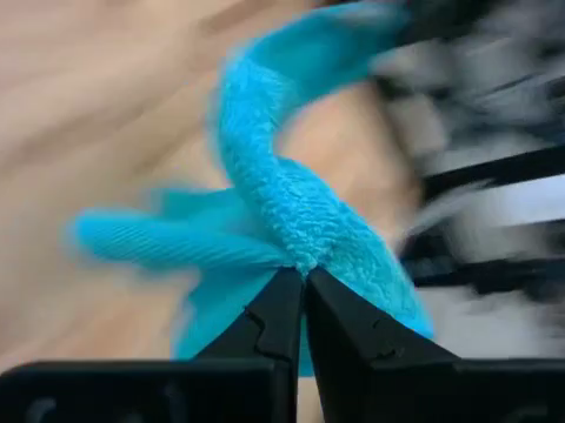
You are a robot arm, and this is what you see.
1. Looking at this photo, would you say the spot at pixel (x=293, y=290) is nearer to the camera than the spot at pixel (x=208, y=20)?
Yes
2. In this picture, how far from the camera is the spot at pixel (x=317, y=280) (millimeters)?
Approximately 92 millimetres
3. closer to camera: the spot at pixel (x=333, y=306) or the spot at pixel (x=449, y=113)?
The spot at pixel (x=333, y=306)
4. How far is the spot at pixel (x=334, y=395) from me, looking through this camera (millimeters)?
Approximately 74 millimetres
